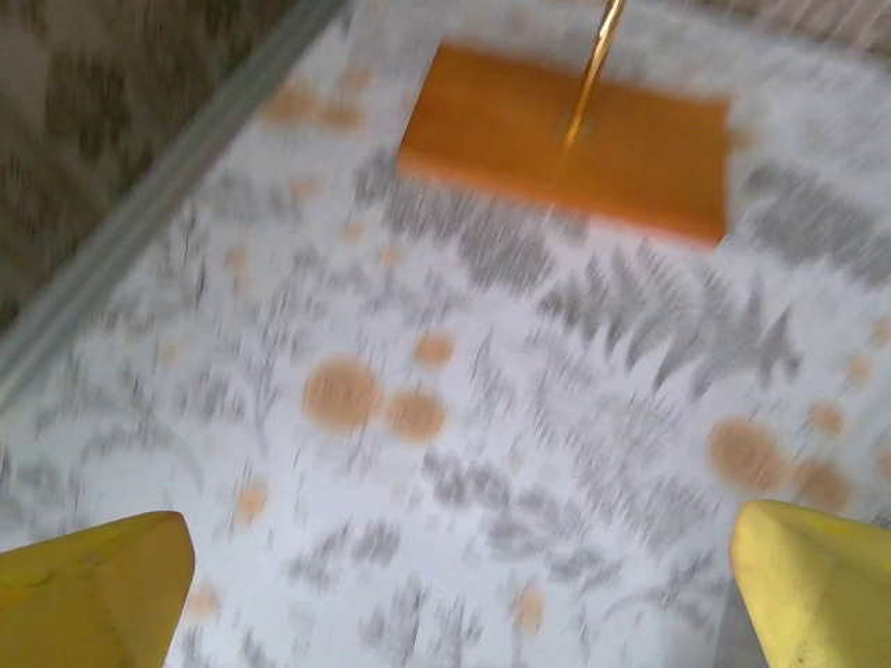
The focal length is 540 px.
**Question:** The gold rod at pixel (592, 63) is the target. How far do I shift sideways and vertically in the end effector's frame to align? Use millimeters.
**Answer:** 81 to the right, 77 up

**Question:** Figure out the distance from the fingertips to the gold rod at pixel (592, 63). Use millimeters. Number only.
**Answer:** 310

